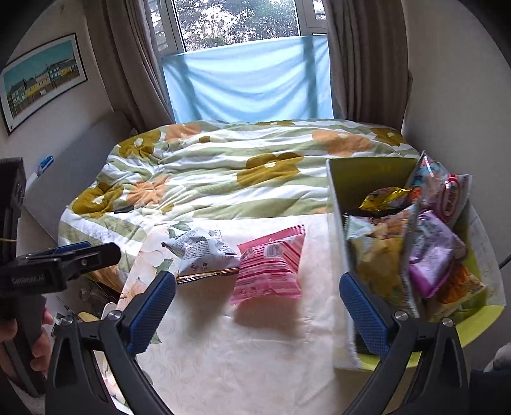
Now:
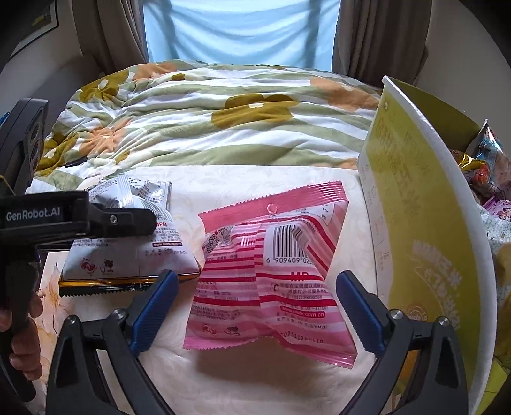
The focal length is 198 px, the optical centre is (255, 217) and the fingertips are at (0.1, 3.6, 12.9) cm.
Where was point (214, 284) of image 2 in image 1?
[246, 269]
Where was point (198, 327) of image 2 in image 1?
[238, 292]
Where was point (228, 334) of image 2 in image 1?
[251, 292]
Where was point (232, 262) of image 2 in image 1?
[252, 259]
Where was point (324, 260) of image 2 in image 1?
[292, 259]
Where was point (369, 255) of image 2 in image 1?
[329, 261]
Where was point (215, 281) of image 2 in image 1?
[246, 267]
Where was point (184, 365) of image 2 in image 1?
[228, 320]
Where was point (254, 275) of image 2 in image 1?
[260, 262]
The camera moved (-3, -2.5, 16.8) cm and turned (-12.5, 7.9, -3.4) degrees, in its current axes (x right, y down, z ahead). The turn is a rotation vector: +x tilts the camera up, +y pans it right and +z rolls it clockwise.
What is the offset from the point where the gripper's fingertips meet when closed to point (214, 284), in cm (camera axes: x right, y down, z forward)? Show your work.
Match in image 1: (246, 269)
Lens distortion: small
With the camera's turn undone = (246, 269) rotated by (12.5, -7.9, 3.4) degrees = (217, 224)
Disparity in y = 224 - 284 = -60 px
Pixels from centre = 224 - 217 = 7 px
Depth = (focal length · move down - pixels from centre · move ahead) / disparity = (198 · (-2.5) - 7 · 16.8) / (-60) = (-495 - 117.6) / (-60) = -612.6 / (-60) = 10.2 cm
Right of the camera ≈ -2.3 cm
Down from the camera ≈ 3.7 cm
From the fingertips = (right, down, depth) - fingertips = (-2.3, 3.7, 10.2) - (0.1, 3.6, 12.9) = (-2.4, 0.1, -2.7) cm
If I closed now, would that point be between the fingertips? maybe
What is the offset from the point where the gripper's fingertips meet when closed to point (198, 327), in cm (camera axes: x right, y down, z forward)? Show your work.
Match in image 1: (238, 292)
Lens distortion: too large to triangulate
Depth by eye ≈ 11.5 cm
Right of the camera ≈ -3.9 cm
Down from the camera ≈ 7.5 cm
From the fingertips = (right, down, depth) - fingertips = (-3.9, 7.5, 11.5) - (0.1, 3.6, 12.9) = (-4.0, 3.9, -1.4) cm
If I closed now, would that point be between the fingertips? no
